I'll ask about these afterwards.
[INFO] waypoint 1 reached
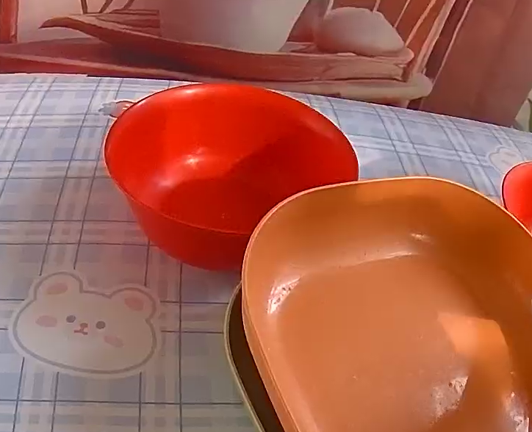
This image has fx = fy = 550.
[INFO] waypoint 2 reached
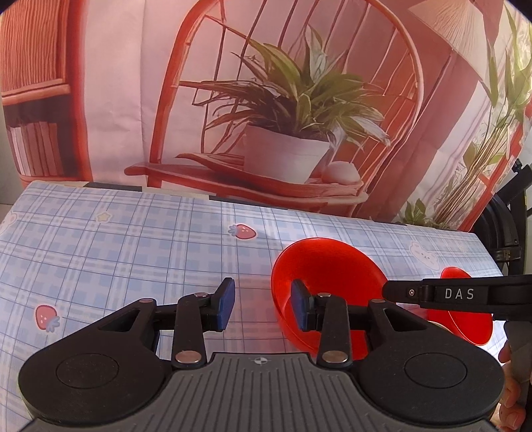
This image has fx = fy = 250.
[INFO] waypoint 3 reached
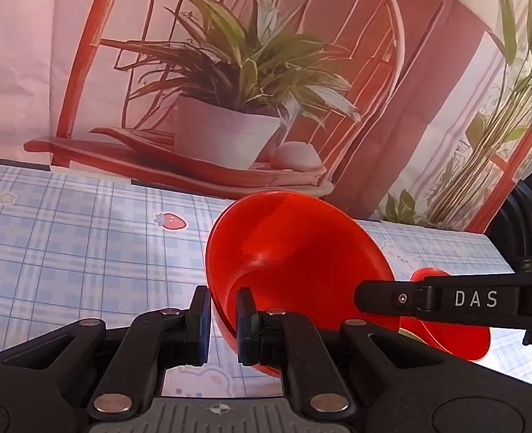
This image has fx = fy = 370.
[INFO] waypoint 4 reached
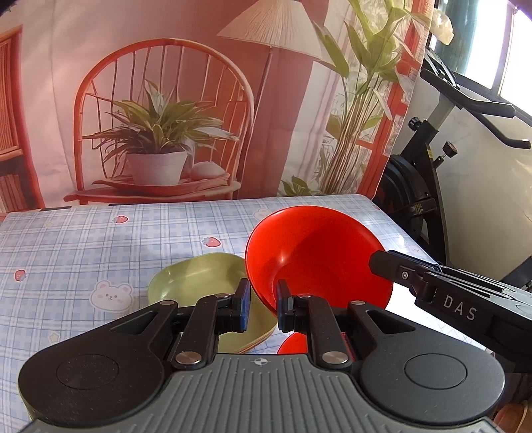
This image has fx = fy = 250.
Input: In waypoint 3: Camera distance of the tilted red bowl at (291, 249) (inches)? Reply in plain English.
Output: The range from the camera to the tilted red bowl at (291, 249) is 8.9 inches.
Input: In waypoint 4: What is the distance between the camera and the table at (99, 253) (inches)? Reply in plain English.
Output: As far as I can tell, the table at (99, 253) is 13.6 inches from the camera.
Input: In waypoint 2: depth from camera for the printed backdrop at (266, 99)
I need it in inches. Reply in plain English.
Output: The picture puts the printed backdrop at (266, 99) at a depth of 12.5 inches.
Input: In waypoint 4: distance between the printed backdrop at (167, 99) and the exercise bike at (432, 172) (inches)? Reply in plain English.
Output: The real-world distance between the printed backdrop at (167, 99) and the exercise bike at (432, 172) is approximately 32.6 inches.
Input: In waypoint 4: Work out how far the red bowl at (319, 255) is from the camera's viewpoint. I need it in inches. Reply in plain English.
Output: Relative to the camera, the red bowl at (319, 255) sits at a depth of 8.7 inches.
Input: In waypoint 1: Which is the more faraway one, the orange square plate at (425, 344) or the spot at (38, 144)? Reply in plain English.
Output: Seen from the camera, of the orange square plate at (425, 344) and the spot at (38, 144) the further one is the spot at (38, 144).
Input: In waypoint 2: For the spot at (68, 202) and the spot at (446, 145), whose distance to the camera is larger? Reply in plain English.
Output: Of the pair the spot at (68, 202) and the spot at (446, 145), the one farther out is the spot at (446, 145).
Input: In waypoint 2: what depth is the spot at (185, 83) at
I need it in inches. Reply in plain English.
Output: Along the camera's viewing axis, the spot at (185, 83) is 11.1 inches out.
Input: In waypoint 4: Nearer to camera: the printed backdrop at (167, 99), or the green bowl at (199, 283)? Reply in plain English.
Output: Of the printed backdrop at (167, 99) and the green bowl at (199, 283), the camera is closer to the green bowl.
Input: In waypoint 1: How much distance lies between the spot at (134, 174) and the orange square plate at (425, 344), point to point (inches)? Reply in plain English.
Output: The vector from the spot at (134, 174) to the orange square plate at (425, 344) has a length of 6.1 inches.
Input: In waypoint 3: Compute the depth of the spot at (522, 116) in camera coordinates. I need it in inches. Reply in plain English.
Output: The z-distance from the camera to the spot at (522, 116) is 23.2 inches.
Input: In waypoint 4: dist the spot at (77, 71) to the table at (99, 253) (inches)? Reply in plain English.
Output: The segment joining the spot at (77, 71) and the table at (99, 253) has a length of 14.3 inches.
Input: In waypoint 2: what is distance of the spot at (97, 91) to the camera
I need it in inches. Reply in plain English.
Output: The distance from the camera to the spot at (97, 91) is 10.1 inches.
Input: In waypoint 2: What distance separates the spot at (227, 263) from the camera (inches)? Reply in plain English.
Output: Relative to the camera, the spot at (227, 263) sits at a depth of 9.6 inches.
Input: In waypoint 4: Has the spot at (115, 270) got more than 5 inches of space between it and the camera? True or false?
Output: True
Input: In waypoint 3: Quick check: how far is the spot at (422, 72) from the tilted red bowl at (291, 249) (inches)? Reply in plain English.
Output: The segment joining the spot at (422, 72) and the tilted red bowl at (291, 249) has a length of 15.9 inches.
